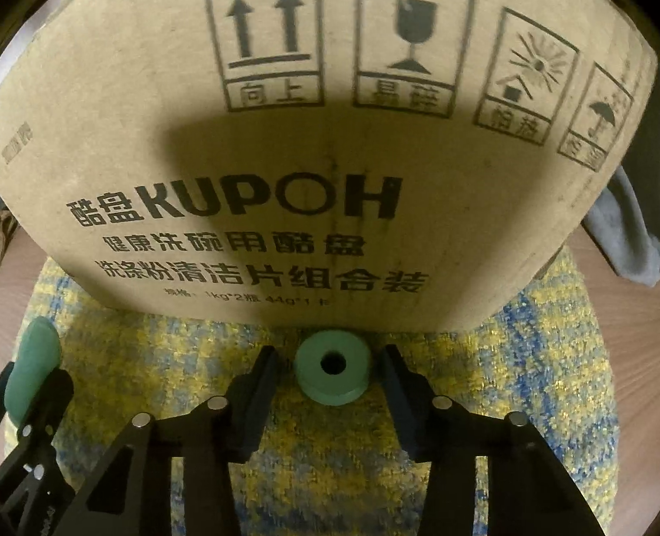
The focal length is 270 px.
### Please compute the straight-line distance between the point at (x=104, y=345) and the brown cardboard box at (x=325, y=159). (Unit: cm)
approximately 18 cm

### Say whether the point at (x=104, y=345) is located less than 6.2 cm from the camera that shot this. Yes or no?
no

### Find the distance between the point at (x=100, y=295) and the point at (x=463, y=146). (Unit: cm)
approximately 18 cm

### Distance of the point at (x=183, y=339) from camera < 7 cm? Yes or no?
no

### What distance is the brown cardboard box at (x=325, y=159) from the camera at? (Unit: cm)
approximately 5 cm

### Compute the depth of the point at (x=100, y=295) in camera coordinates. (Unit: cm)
approximately 12 cm

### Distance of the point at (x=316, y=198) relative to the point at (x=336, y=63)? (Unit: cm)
approximately 3 cm

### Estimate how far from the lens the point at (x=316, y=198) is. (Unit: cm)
approximately 6 cm

